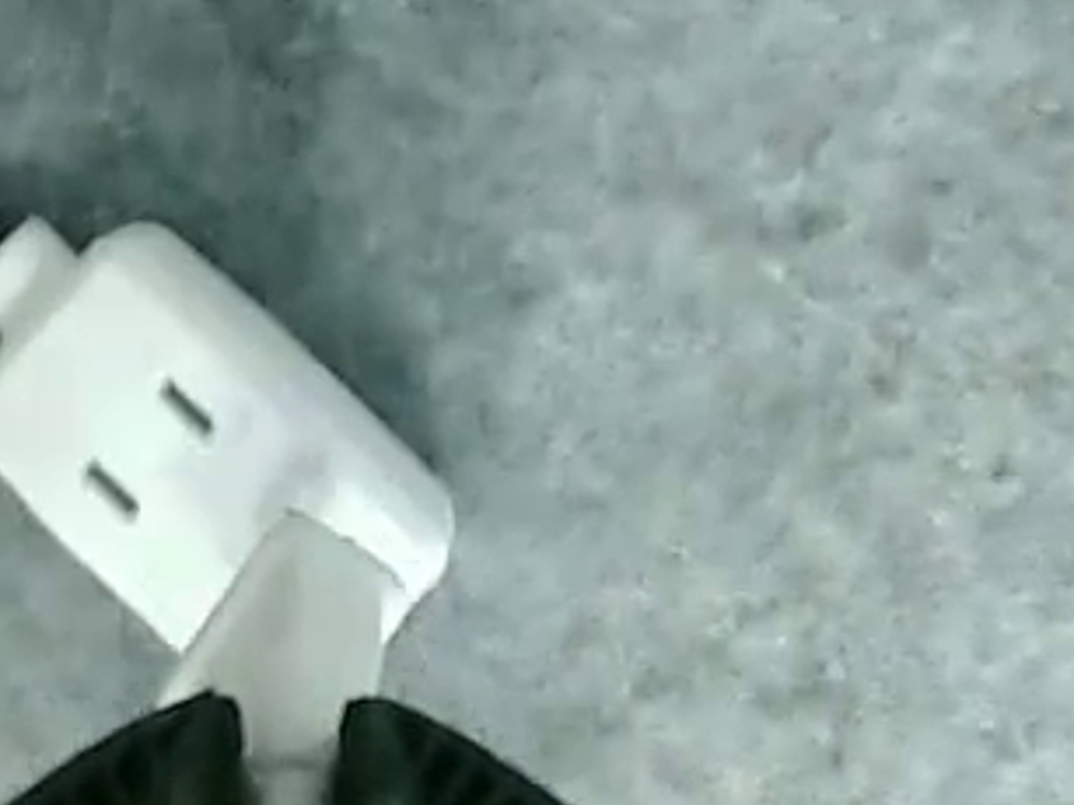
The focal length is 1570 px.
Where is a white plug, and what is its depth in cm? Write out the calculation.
Location: (148, 411)
Opposite edges: (82, 563), (293, 338)
Span in the image = sqrt((293 - 82)^2 + (563 - 338)^2) = 308 px
True span: about 3.3 cm
Depth = focal length * true span / span in the image = 1570 * 3.3 / 308 = 16.8 cm
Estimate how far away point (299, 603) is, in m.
0.141
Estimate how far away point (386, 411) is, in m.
0.179
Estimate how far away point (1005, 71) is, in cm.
16.8
